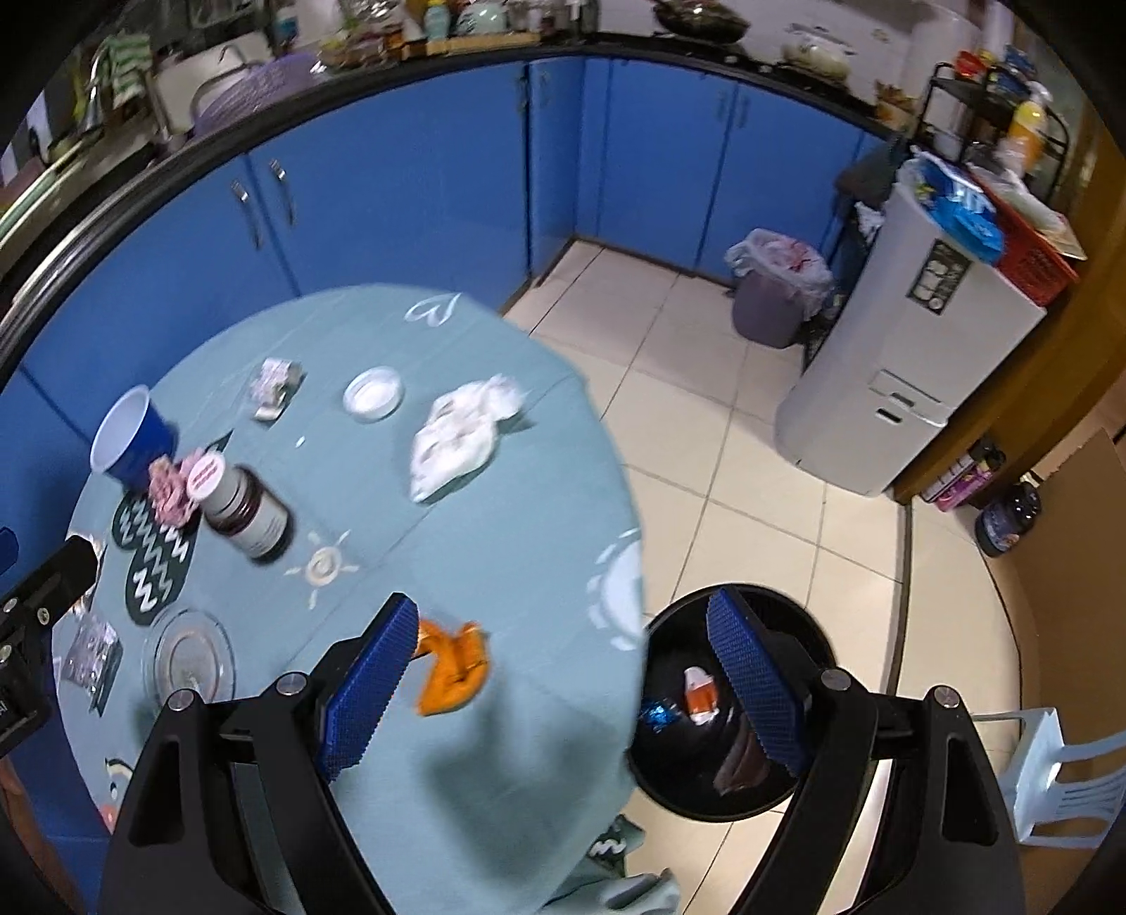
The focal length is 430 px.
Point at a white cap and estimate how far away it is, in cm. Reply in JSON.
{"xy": [212, 484], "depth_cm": 17.0}
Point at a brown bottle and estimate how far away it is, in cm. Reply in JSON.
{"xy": [244, 512], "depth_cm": 18.9}
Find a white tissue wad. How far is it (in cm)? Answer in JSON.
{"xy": [455, 443], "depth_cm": 24.4}
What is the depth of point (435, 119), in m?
0.573
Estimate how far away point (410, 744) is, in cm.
17.5
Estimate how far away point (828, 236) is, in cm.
100.2
